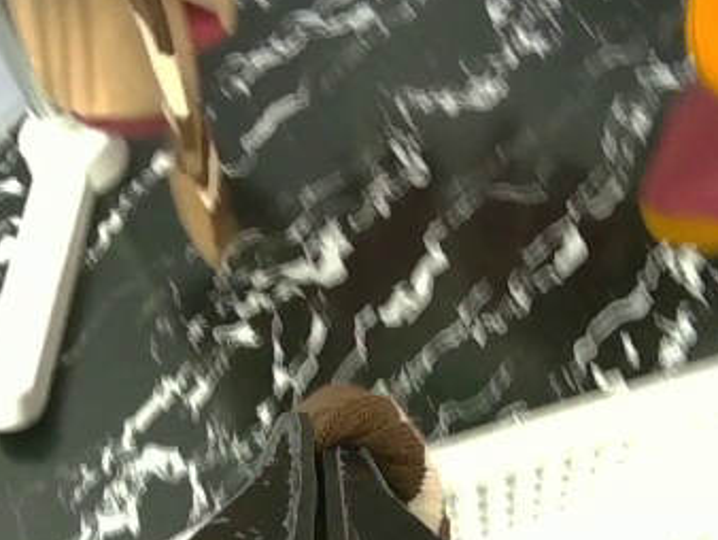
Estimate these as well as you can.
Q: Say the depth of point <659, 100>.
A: 0.499 meters
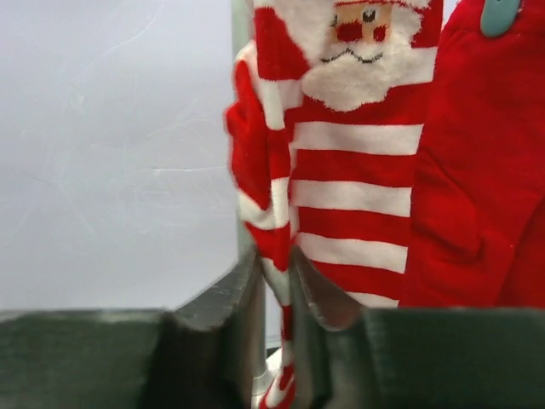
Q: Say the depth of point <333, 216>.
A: 0.163 meters
